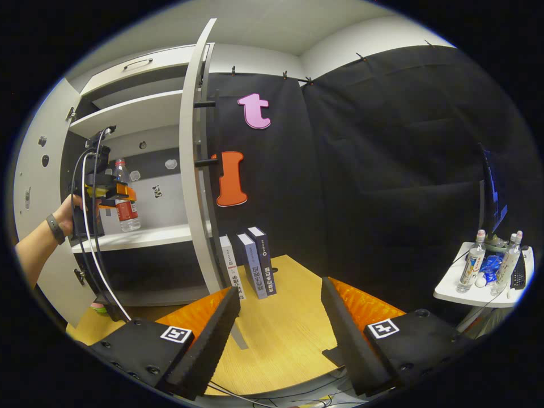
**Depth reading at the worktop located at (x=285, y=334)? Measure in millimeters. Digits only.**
418

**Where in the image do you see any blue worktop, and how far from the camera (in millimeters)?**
can't see any blue worktop

